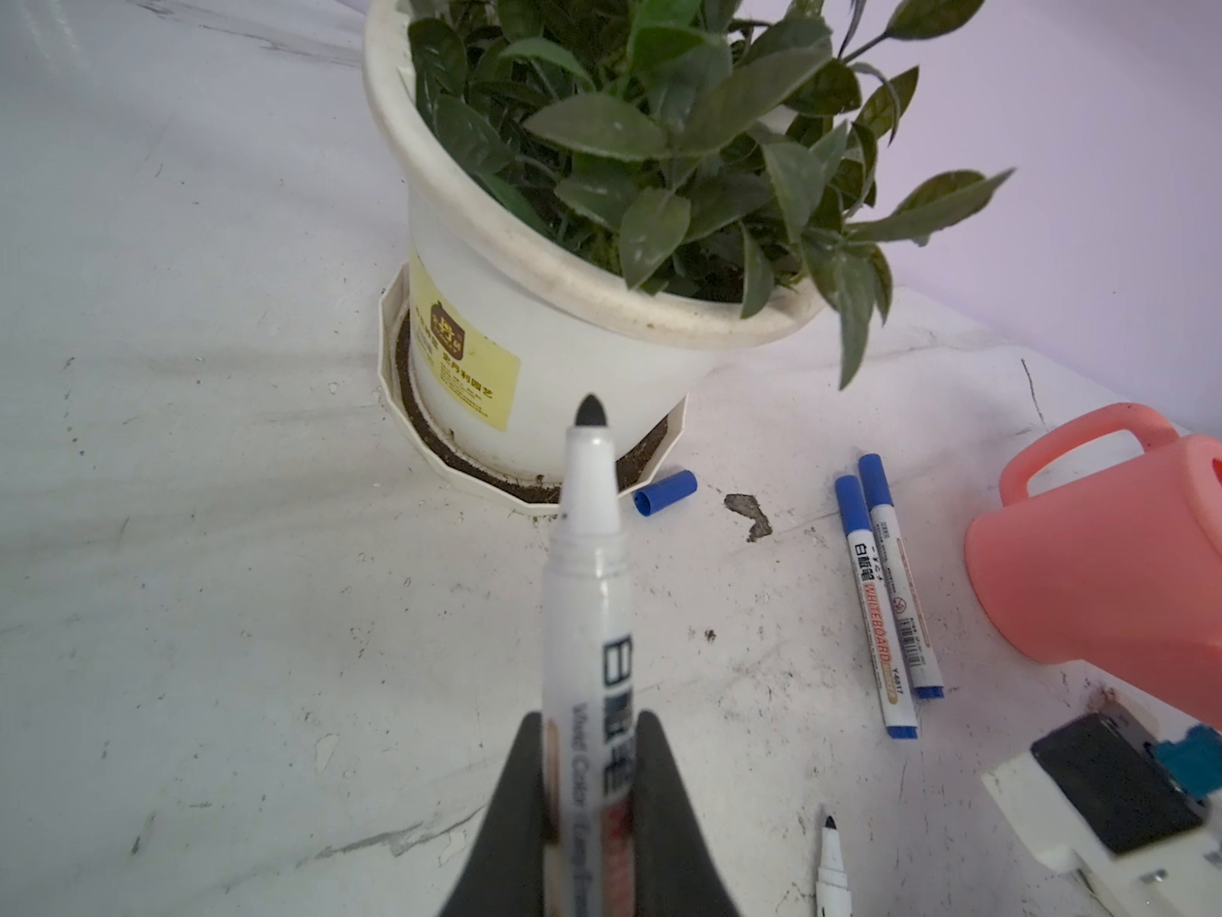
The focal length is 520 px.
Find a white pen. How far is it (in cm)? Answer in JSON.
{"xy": [589, 750], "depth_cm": 6.9}
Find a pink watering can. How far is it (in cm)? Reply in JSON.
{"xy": [1154, 562], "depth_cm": 25.9}
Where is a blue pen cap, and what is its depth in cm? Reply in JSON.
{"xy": [848, 488], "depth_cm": 32.2}
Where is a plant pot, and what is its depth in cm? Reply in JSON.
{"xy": [533, 329], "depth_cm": 15.7}
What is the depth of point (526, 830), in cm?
6.1
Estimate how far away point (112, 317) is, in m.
0.22
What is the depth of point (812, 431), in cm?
34.5
